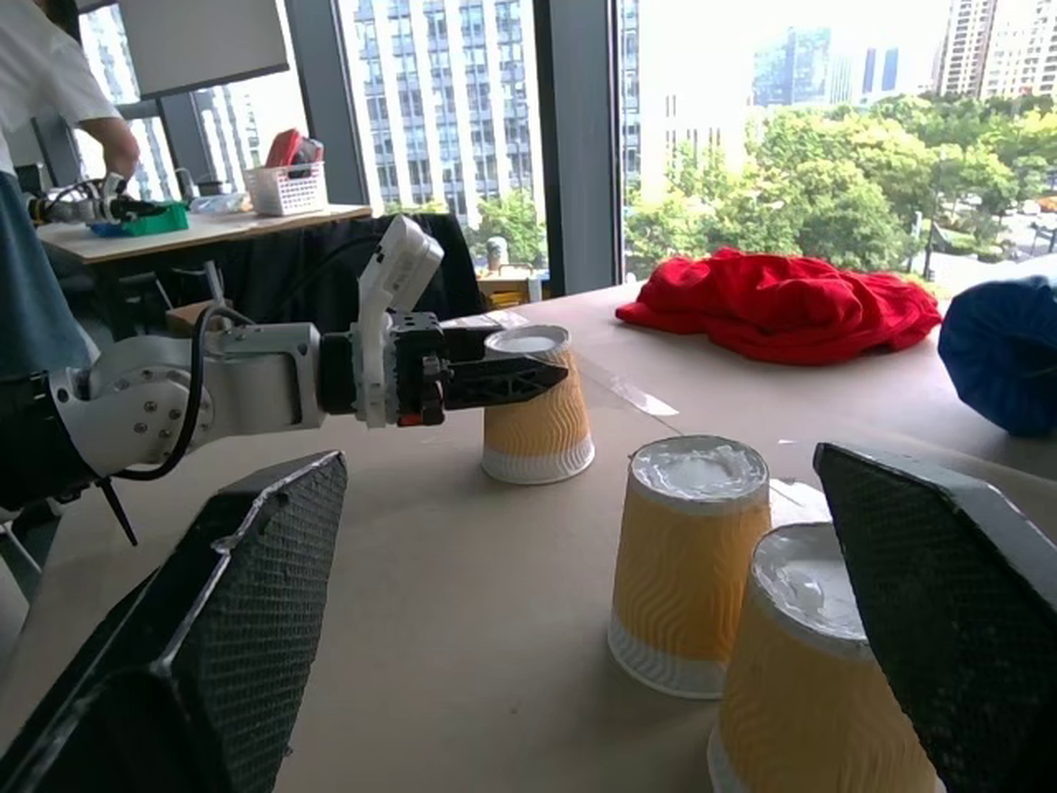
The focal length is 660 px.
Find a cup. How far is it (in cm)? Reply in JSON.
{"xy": [699, 488], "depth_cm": 24.4}
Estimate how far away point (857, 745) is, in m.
0.18
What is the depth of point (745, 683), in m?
0.21
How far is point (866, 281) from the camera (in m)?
0.60
